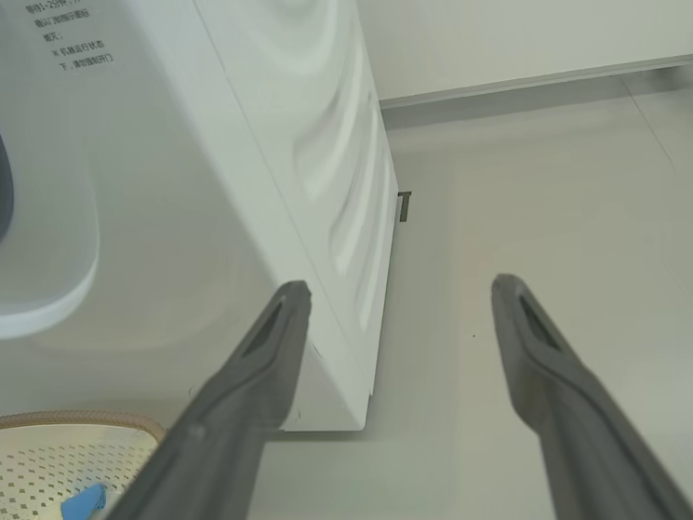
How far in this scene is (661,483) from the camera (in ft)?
0.205

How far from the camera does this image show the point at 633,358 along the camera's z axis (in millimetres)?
487

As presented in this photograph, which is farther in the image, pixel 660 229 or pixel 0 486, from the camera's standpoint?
pixel 660 229

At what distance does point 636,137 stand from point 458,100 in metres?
0.388

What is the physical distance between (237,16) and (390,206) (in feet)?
1.400

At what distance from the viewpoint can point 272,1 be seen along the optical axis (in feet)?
1.101

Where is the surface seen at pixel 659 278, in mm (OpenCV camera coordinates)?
(398, 25, 547)

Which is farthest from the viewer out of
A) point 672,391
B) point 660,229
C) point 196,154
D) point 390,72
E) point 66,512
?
point 390,72

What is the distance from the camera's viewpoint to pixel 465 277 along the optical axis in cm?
63.8

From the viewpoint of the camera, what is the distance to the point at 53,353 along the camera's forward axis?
0.457 m

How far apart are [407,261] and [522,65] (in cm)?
45.8

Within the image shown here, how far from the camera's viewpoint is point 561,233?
64.7 centimetres

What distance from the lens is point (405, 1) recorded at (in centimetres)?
76.8

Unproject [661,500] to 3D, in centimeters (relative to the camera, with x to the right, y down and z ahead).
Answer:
(4.4, 3.3, 6.0)

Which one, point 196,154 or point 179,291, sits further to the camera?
point 179,291

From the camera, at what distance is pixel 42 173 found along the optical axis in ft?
1.034

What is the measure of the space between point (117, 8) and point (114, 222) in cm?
14.2

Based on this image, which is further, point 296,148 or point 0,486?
point 0,486

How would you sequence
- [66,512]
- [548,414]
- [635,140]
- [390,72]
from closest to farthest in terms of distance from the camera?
[548,414] → [66,512] → [635,140] → [390,72]

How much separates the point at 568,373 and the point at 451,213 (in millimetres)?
685

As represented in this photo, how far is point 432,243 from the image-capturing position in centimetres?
70.7

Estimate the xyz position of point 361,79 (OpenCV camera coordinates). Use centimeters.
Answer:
(1.9, -22.5, 57.1)

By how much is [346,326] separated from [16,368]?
1.086ft
